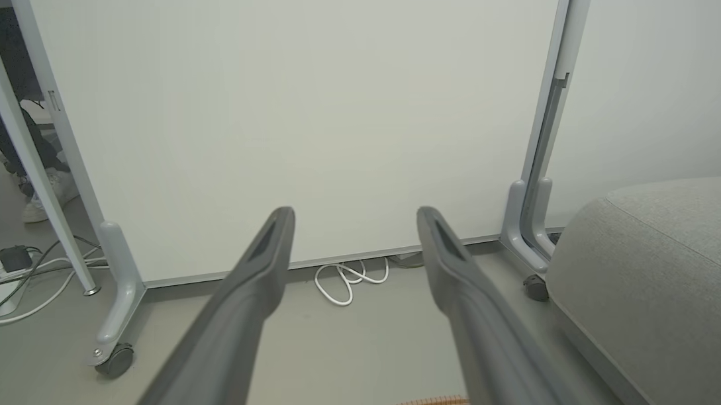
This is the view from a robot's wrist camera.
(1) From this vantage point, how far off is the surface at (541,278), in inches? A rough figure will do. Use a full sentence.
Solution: The surface at (541,278) sits 30 in from the camera.
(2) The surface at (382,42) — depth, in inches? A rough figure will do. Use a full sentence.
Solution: The surface at (382,42) lies at roughly 24 in from the camera.
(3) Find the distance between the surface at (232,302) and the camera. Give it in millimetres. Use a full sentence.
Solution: From the viewpoint of this photo, the surface at (232,302) is 74 mm away.
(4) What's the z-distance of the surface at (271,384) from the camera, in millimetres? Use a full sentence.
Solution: The estimated depth of the surface at (271,384) from the camera is 606 mm.
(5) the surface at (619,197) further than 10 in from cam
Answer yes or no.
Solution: Yes
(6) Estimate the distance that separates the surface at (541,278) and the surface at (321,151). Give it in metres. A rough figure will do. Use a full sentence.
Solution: distance from the surface at (541,278) to the surface at (321,151) is roughly 0.60 m
